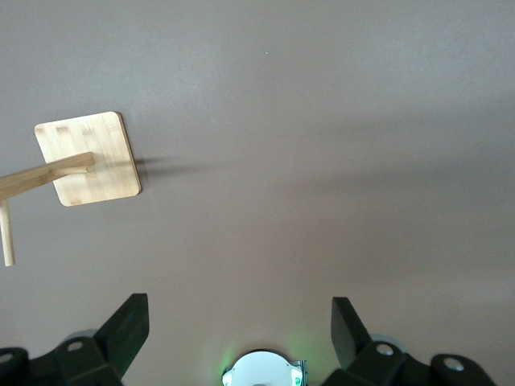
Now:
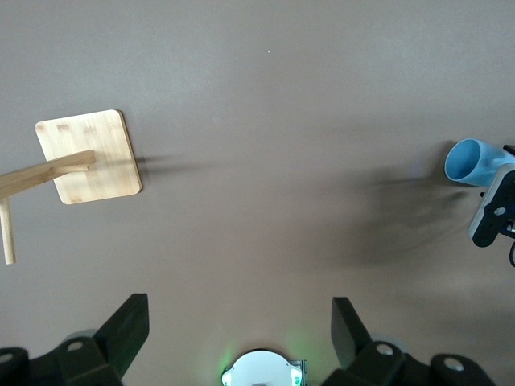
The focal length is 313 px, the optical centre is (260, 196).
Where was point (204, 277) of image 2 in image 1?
[204, 278]
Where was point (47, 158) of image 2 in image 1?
[47, 160]
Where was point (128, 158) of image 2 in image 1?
[127, 159]
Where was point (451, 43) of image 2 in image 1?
[449, 42]
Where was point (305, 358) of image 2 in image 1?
[305, 358]
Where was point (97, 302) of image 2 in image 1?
[97, 304]
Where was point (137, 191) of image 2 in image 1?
[136, 193]
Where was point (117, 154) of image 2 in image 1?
[116, 156]
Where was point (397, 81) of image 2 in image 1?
[394, 81]
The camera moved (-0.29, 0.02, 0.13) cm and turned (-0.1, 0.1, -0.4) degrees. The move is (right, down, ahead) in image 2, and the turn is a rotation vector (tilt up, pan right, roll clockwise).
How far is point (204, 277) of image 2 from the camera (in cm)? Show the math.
Match in image 1: (204, 278)
Lens distortion: small
Corrected for the turn = (204, 278) rotated by (0.1, -0.1, 0.4) degrees = (203, 277)
Parallax in x = 203 − 204 = -1 px, too small to triangulate
Estimated depth ≈ 66.7 cm
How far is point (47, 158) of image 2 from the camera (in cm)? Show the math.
Match in image 1: (47, 160)
Lens distortion: small
Corrected for the turn = (47, 160) rotated by (0.1, -0.1, 0.4) degrees = (46, 158)
Parallax in x = 46 − 47 = -1 px, too small to triangulate
Estimated depth ≈ 57.5 cm
